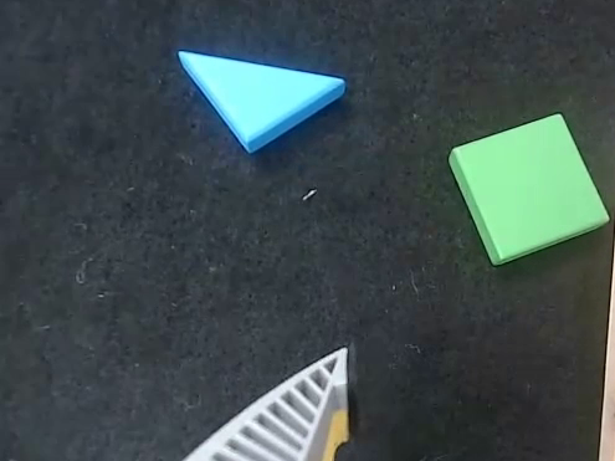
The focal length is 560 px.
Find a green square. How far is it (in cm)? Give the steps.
Position in the image: (528, 187)
Endpoints: (468, 212), (584, 163)
Span in pixels = sqrt((584 - 468)^2 + (212 - 163)^2) = 126 px
Physical span ≈ 3.6 cm
Depth = focal length * physical span / span in pixels = 560 * 3.6 / 126 = 16.0 cm
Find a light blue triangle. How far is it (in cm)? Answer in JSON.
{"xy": [262, 91], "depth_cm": 16.2}
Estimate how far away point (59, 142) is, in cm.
16.0
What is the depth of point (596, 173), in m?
0.171
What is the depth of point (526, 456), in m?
0.152
